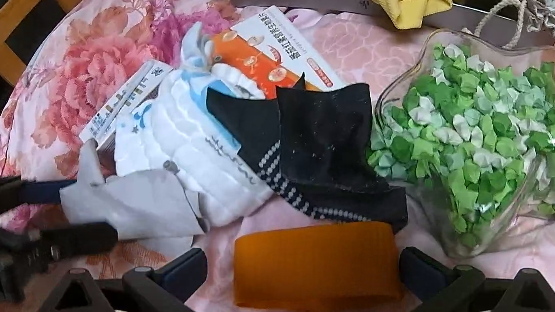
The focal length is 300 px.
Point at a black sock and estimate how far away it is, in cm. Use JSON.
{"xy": [323, 157], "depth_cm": 15.9}
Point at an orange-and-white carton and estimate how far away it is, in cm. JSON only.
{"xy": [277, 59], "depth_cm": 20.4}
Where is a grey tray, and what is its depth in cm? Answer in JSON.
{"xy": [299, 1], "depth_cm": 27.0}
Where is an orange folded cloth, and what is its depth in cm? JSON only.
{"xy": [315, 266], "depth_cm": 12.9}
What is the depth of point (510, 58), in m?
0.15
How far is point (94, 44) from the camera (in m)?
0.26
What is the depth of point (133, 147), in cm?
18.8
